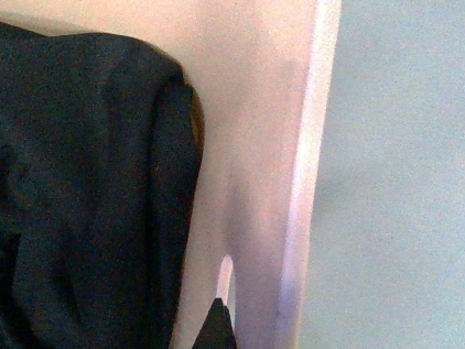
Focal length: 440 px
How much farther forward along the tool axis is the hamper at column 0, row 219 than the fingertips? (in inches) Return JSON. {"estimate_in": 4.3}
